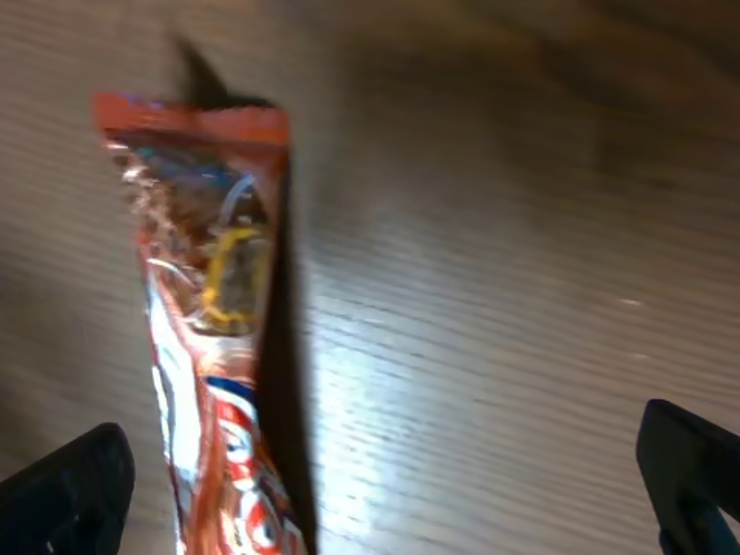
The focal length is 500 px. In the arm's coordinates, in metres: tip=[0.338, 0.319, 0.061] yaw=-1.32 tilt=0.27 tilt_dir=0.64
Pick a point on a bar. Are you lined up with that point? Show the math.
Bar: pixel (210, 322)
Spot straight below the gripper: (393, 343)
Offset right in the image ≈ -0.047 m
Offset up in the image ≈ 0.015 m
Image right, in the arm's axes = (cos(yaw), sin(yaw)) = (cos(-1.32), sin(-1.32)) = (0.248, -0.969)
Image up, in the arm's axes = (-sin(yaw), cos(yaw)) = (0.969, 0.248)
Move = offset right × image right + offset up × image up = -0.047 × (0.248, -0.969) + 0.015 × (0.969, 0.248) = (0.003, 0.049) m
Goal = tip + move = (0.338, 0.319) + (0.003, 0.049) = (0.341, 0.368) m
Distance to move = √(0.003² + 0.049²) = 0.049 m
Lined up (within 0.02 m)? 0.049 ≥ 0.02, so no
